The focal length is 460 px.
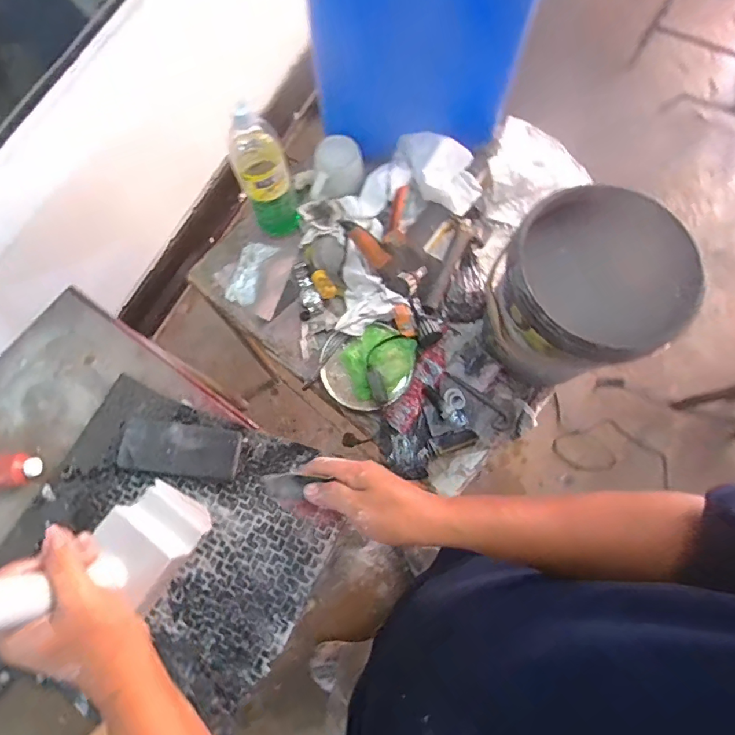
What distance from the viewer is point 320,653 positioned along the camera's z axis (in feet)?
4.319

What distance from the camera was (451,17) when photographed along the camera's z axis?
2.187 feet

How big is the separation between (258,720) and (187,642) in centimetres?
104.5

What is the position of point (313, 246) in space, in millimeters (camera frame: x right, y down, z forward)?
(-94, -213, 813)

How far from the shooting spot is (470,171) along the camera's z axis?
2.598 feet

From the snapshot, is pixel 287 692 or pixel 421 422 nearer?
pixel 421 422

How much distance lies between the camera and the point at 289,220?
0.826m

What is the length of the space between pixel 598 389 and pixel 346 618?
1.025 metres

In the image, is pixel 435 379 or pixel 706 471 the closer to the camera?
pixel 435 379

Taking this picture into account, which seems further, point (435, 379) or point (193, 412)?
point (435, 379)

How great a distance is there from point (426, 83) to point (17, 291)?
0.832m

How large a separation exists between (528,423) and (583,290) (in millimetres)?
225

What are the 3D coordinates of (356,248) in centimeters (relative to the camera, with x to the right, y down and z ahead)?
(-1.8, -19.5, 75.9)

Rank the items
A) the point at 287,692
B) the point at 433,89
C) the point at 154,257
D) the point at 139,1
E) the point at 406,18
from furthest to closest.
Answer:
the point at 287,692 → the point at 154,257 → the point at 139,1 → the point at 433,89 → the point at 406,18

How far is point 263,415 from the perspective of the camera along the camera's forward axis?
1.501 m

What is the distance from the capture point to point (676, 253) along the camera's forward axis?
54.5cm

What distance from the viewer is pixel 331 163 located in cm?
79.0

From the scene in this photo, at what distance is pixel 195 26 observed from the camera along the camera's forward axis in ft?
3.309

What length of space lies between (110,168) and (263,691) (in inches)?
56.14

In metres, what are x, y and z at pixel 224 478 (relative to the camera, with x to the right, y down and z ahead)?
(-0.167, 0.130, 0.540)

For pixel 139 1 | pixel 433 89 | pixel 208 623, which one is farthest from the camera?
pixel 139 1

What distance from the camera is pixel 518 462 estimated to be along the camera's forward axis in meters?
1.454

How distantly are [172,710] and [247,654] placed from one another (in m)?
0.158
